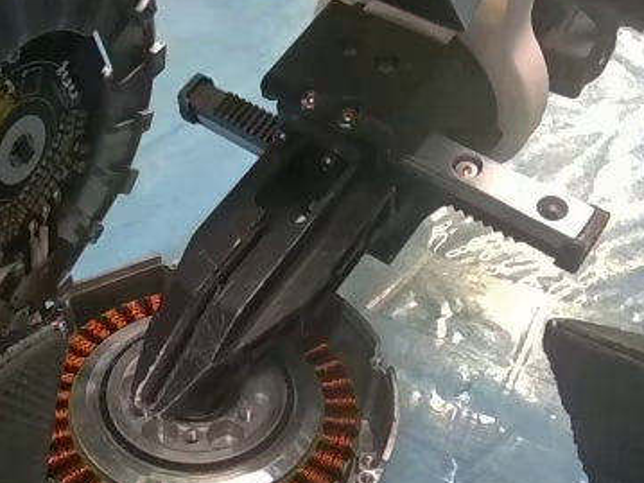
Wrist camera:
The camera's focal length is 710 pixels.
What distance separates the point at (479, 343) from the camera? around 9.3 in
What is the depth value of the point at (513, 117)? around 6.7 in
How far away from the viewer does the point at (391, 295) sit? around 9.9 in
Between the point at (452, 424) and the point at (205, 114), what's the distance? around 4.5 in
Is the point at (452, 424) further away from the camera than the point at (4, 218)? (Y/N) Y
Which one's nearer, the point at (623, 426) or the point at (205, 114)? the point at (623, 426)
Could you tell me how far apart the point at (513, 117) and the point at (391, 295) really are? around 3.7 in
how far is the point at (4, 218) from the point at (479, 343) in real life around 6.1 in
